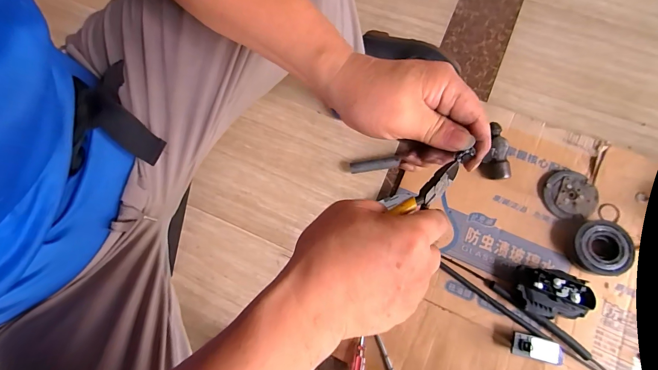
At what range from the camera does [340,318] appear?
196 millimetres

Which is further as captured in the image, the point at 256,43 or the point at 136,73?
the point at 136,73

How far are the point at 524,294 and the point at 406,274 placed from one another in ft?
1.733

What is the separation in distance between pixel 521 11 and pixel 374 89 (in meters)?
0.860

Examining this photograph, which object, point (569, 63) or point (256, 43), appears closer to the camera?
point (256, 43)

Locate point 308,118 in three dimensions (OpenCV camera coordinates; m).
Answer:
(-0.049, -0.160, 0.782)

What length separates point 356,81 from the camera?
0.237 m

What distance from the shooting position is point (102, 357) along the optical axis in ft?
0.953

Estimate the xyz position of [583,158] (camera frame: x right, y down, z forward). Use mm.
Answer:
(547, -58, 696)

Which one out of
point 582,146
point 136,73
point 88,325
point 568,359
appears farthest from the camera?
point 582,146

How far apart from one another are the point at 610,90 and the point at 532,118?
20.7 cm

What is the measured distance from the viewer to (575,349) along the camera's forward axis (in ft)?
1.929

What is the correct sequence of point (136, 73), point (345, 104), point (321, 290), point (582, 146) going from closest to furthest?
1. point (321, 290)
2. point (345, 104)
3. point (136, 73)
4. point (582, 146)

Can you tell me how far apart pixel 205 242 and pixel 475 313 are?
1.925ft

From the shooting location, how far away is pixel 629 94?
74.9 centimetres

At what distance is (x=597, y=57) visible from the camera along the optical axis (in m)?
0.777

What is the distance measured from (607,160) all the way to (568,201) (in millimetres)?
134

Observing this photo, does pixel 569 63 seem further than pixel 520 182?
Yes

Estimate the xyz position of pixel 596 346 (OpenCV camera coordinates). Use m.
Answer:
(0.500, 0.302, 0.604)

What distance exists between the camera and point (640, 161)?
27.17 inches

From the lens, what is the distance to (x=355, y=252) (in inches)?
7.75

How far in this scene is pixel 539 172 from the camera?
2.293 feet

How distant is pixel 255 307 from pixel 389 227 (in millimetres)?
94
